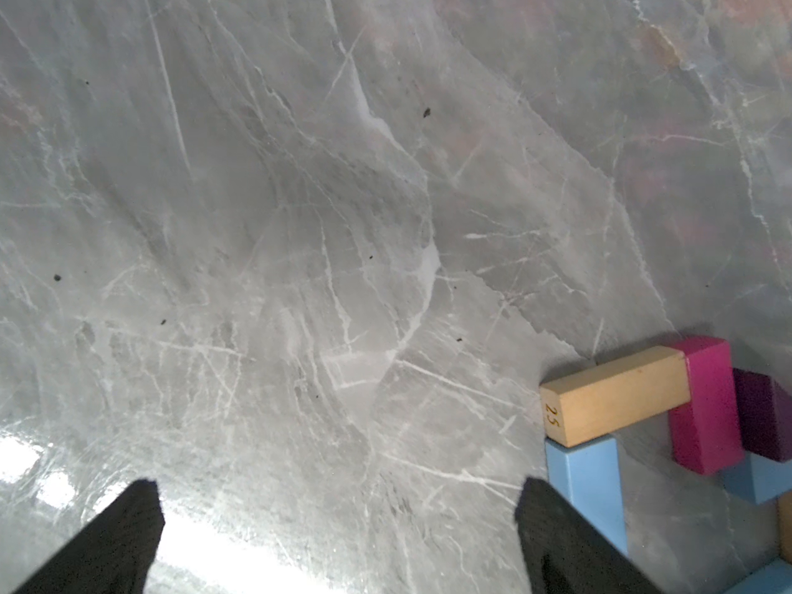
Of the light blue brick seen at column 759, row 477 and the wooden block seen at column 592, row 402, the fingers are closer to the wooden block.
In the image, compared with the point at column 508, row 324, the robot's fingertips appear lower.
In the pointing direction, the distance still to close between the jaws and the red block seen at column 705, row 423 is 9 cm.
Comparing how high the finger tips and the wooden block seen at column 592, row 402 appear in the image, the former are lower.
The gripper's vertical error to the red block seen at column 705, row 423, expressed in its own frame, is 8 cm down.
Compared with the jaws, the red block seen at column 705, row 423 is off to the right.
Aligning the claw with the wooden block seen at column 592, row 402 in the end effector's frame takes 12 cm to the right and 6 cm down.
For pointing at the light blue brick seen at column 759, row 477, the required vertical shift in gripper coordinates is down.
